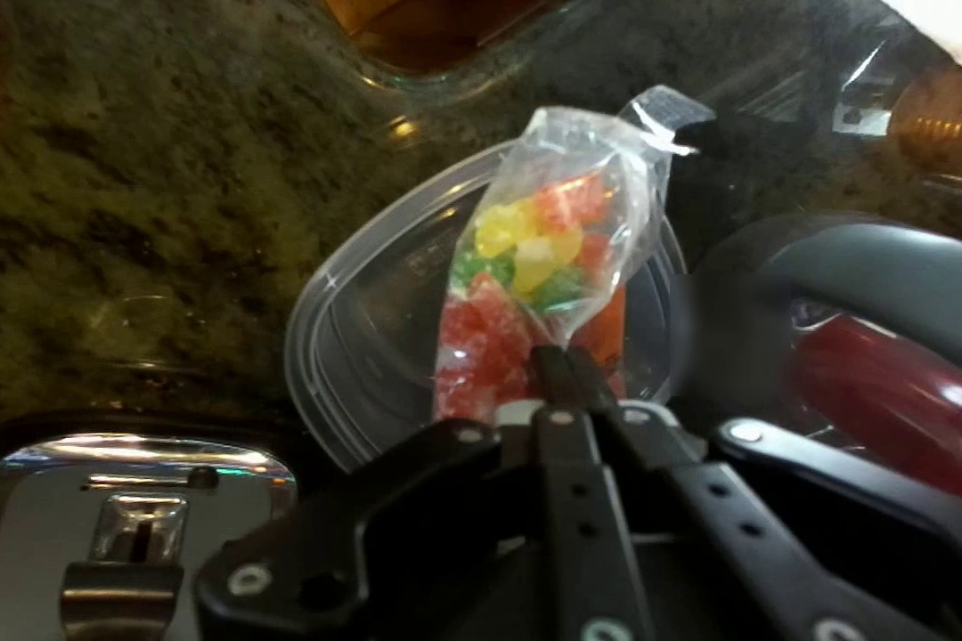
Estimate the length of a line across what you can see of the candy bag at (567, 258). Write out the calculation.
Real span: about 4.2 cm
Opposite edges: (467, 226), (628, 278)
Span in the image = sqrt((628 - 467)^2 + (278 - 226)^2) = 169 px
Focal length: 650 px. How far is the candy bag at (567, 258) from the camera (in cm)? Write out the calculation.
Depth = focal length * real span / span in the image = 650 * 4.2 / 169 = 16.2 cm
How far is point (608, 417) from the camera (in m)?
0.130
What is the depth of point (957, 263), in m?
0.198
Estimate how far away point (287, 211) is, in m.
0.316
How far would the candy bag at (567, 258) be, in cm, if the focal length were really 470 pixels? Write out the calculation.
Depth = focal length * real span / span in the image = 470 * 4.2 / 169 = 11.7 cm
